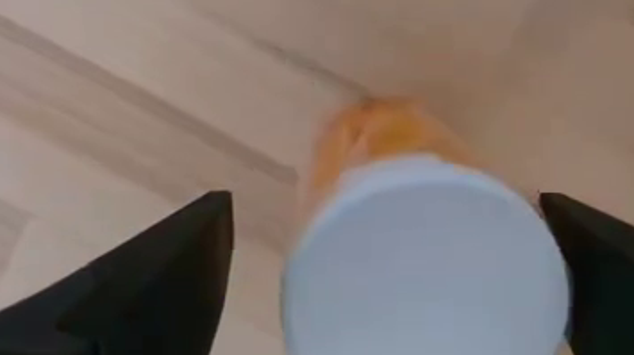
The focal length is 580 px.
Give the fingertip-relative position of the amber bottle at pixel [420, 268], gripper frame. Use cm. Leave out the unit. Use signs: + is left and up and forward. -0.3, -0.2, -1.5
